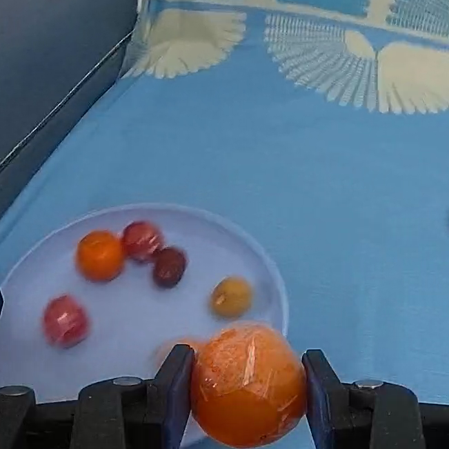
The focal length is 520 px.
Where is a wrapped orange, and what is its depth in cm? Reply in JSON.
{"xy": [246, 386], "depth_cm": 11.8}
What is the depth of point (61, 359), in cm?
32.3
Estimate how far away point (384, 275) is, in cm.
38.3
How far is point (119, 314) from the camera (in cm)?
35.2
